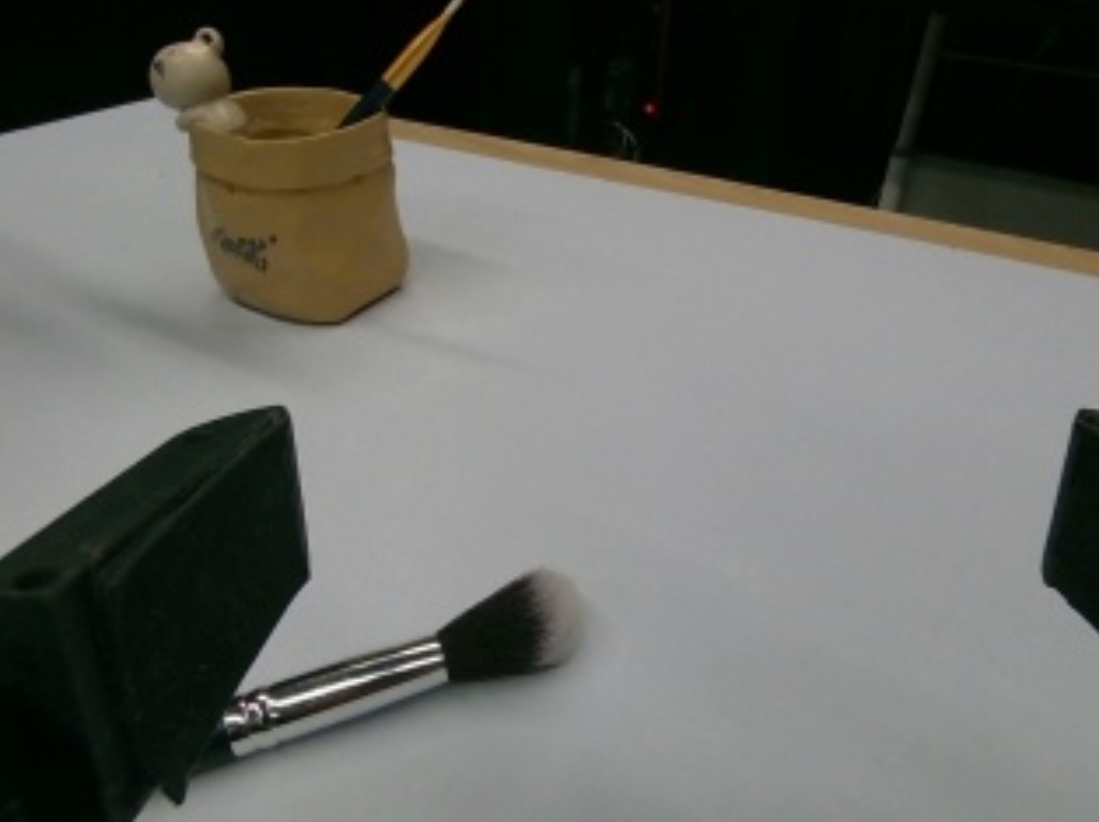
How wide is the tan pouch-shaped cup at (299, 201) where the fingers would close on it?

About 0.079 m across.

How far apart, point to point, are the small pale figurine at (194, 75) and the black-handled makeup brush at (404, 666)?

It comes to 0.232 m.

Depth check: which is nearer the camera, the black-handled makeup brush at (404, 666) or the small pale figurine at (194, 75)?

Pretty sure it's the black-handled makeup brush.

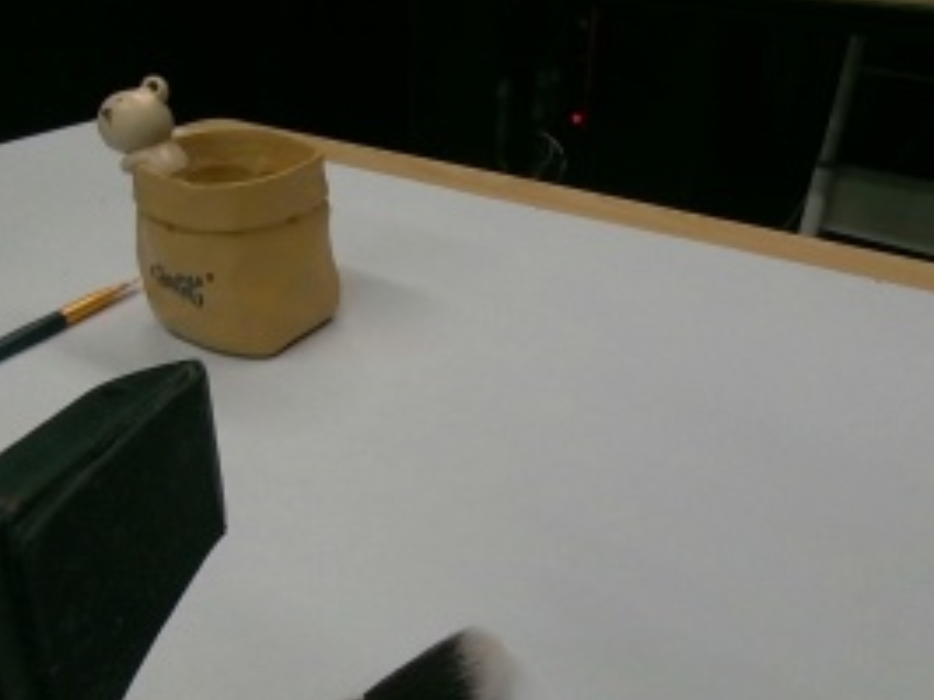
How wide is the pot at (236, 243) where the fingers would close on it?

About 0.077 m across.

